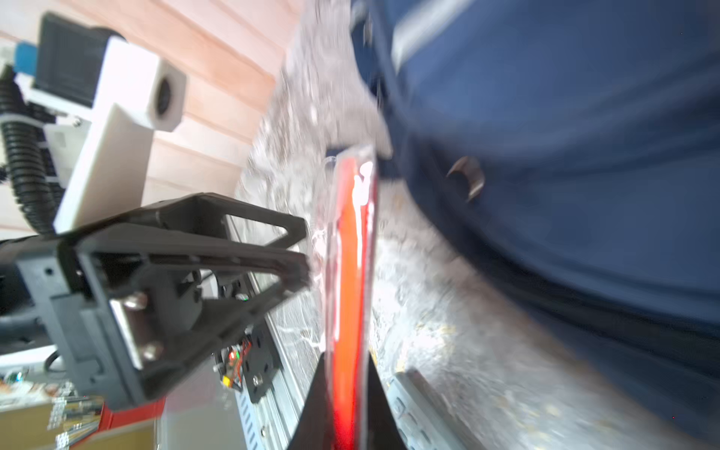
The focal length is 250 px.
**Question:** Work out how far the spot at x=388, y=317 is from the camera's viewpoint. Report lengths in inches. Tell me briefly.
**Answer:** 8.1 inches or so.

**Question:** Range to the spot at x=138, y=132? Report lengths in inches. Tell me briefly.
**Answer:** Looks like 5.1 inches.

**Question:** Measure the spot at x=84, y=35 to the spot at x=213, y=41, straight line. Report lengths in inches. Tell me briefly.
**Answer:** Best guess: 17.1 inches.

